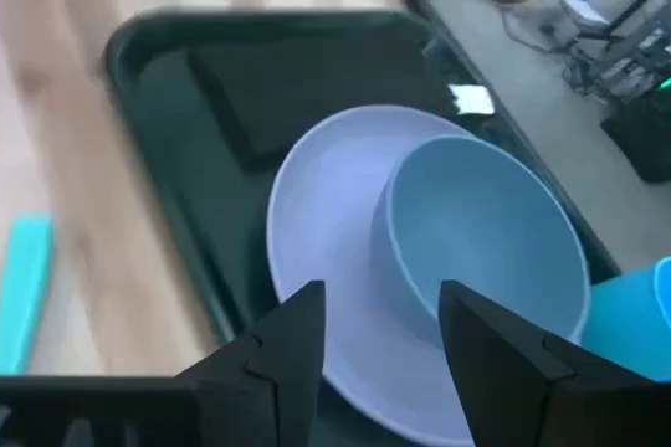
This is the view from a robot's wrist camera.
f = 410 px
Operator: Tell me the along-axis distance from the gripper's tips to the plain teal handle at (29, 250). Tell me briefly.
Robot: Still 94 mm.
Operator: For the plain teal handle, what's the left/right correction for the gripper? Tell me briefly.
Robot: For the plain teal handle: 174 mm left.
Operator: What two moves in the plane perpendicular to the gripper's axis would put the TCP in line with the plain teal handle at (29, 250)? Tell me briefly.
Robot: Move 174 mm left and 28 mm down.
